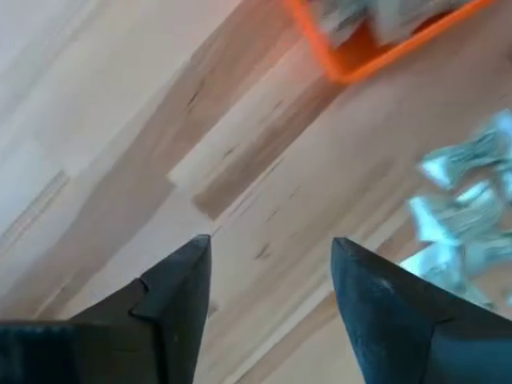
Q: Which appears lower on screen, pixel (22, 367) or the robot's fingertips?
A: pixel (22, 367)
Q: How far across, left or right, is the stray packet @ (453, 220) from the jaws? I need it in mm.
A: 117 mm right
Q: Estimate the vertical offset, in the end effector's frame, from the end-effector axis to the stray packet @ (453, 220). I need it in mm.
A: 30 mm down
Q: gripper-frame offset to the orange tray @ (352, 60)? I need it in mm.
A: 57 mm right, then 61 mm up, then 135 mm forward
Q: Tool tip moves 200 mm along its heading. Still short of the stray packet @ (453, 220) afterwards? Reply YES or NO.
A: NO
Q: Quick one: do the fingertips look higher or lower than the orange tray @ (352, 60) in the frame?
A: lower
